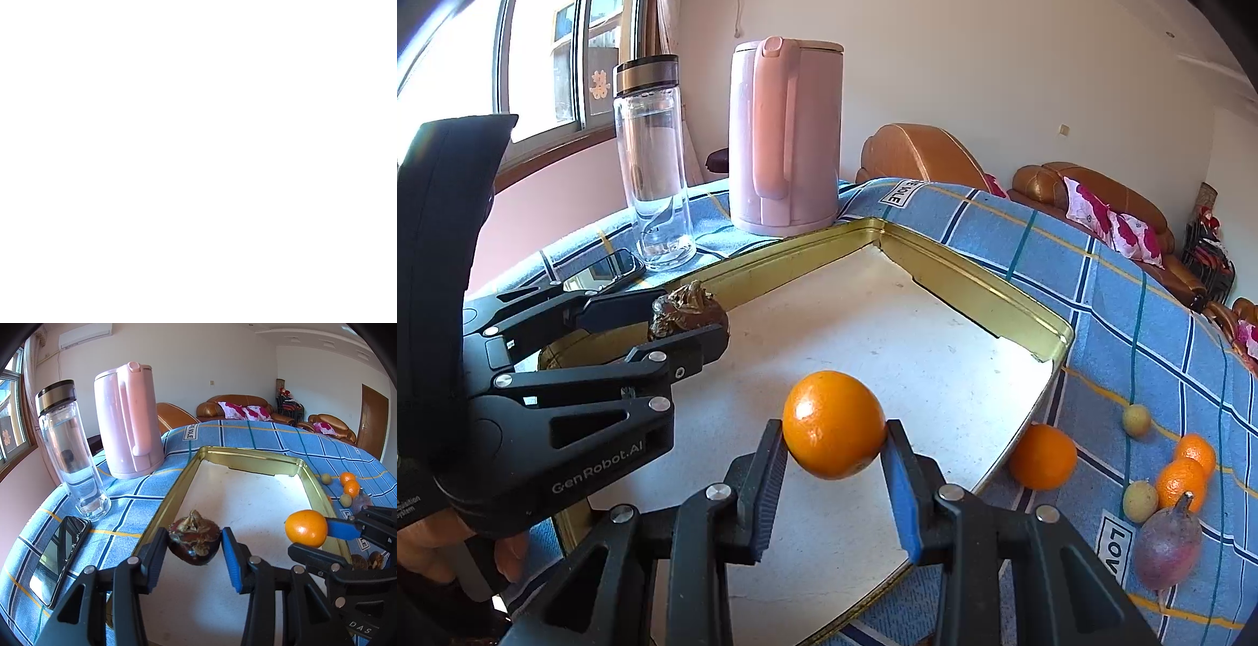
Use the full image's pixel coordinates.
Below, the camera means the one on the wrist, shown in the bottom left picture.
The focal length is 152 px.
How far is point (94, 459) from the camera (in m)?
0.34
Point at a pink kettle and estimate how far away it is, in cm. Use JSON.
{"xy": [127, 422], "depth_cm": 20.8}
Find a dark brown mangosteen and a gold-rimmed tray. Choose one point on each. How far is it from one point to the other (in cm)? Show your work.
Dark brown mangosteen: pixel (194, 541), depth ≈ 10.1 cm
Gold-rimmed tray: pixel (171, 494), depth ≈ 16.8 cm
Difference in the image plane ≈ 4.0 cm
Depth difference = 16.8 - 10.1 = 6.7 cm
Total distance = sqrt(difference in the image plane^2 + depth difference^2) = sqrt(4.0^2 + 6.7^2) = 7.8 cm
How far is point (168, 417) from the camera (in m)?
1.09
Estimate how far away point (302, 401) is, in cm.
268.6
